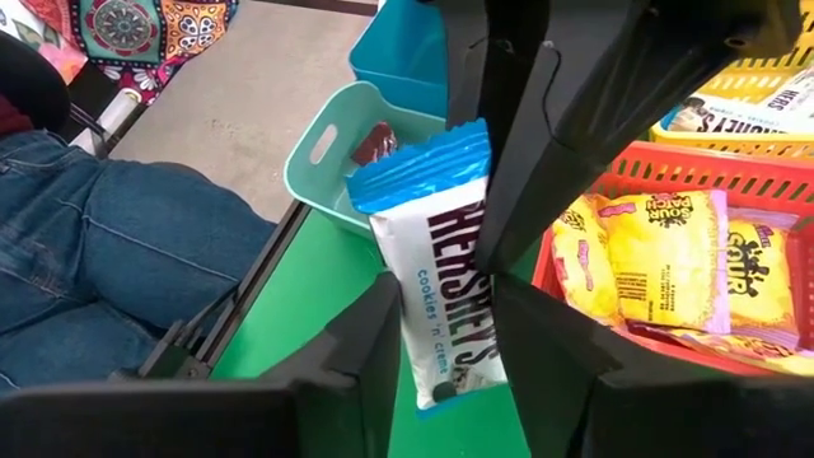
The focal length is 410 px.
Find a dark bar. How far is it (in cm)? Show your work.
Location: (373, 140)
Edge pixels: (358, 163), (392, 129)
Size in pixels = √((392 - 358)² + (163 - 129)²) = 48 px
Physical size ≈ 3.7 cm
Depth = focal length · physical size / size in pixels = 410 · 3.7 / 48 = 31.6 cm
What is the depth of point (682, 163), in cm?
22.7
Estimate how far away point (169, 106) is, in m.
1.75
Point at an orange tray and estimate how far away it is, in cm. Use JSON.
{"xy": [752, 172], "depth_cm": 21.6}
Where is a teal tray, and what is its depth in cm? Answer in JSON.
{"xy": [333, 160], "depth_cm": 31.4}
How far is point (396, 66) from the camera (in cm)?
35.5
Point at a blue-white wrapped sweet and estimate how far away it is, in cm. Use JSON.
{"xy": [438, 260], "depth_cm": 10.0}
